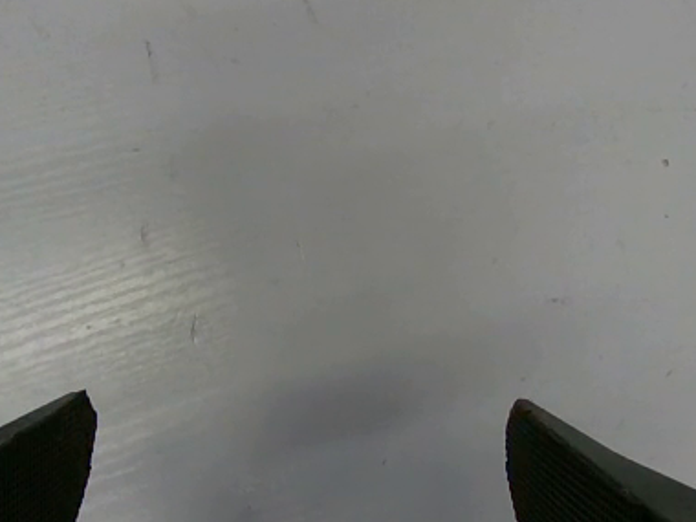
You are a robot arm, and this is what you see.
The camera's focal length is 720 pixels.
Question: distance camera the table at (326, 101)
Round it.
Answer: That's 28 cm.

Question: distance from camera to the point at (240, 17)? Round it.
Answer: Roughly 28 cm from the viewpoint.

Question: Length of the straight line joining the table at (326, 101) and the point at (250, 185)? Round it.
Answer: Just about 5 cm.

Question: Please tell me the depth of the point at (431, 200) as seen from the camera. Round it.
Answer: Somewhere near 29 cm.

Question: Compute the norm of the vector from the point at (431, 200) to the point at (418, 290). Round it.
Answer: approx 4 cm

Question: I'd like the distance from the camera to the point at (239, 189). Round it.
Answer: It's roughly 27 cm from the lens.

